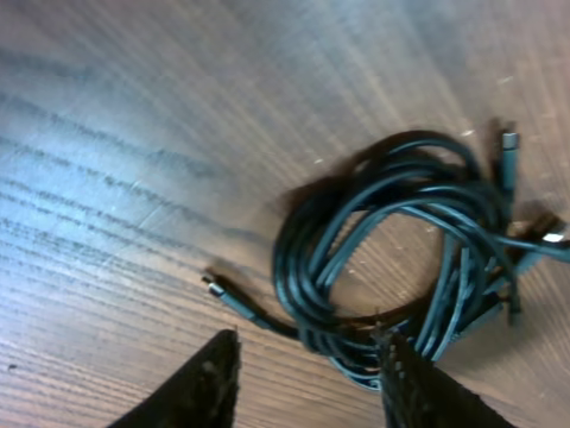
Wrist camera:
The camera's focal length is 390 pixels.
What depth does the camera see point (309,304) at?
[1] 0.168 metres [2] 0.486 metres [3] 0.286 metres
[1] 0.168 metres
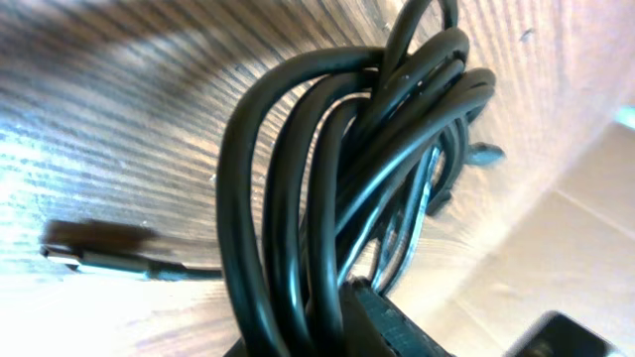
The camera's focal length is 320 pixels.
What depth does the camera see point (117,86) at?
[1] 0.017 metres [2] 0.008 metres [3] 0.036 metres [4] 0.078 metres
[4] 0.078 metres
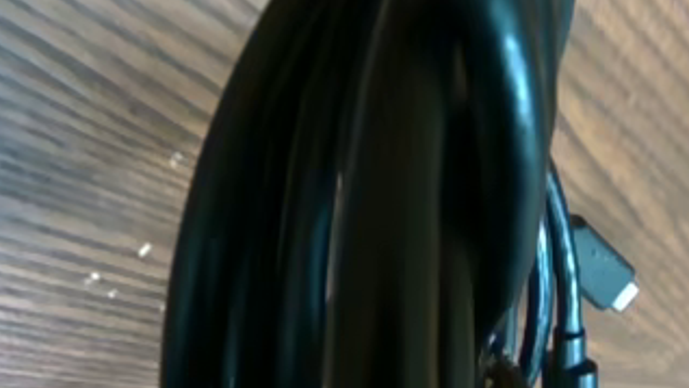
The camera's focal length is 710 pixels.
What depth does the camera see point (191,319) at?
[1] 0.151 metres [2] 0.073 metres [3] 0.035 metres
[2] 0.073 metres
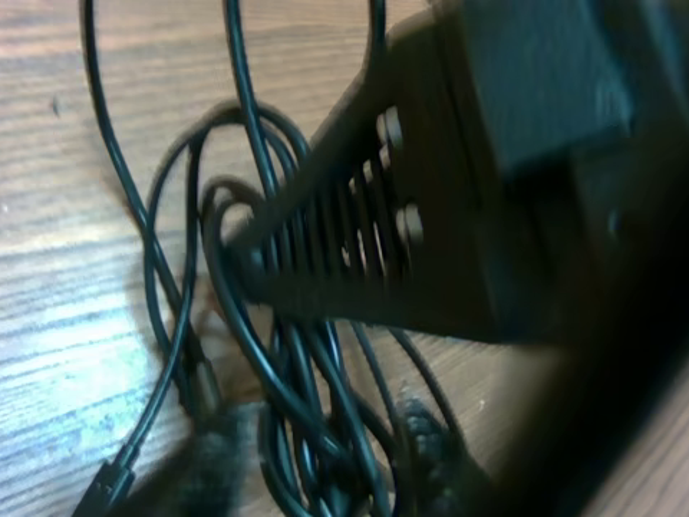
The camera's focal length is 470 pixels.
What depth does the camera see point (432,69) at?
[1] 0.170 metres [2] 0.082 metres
[2] 0.082 metres
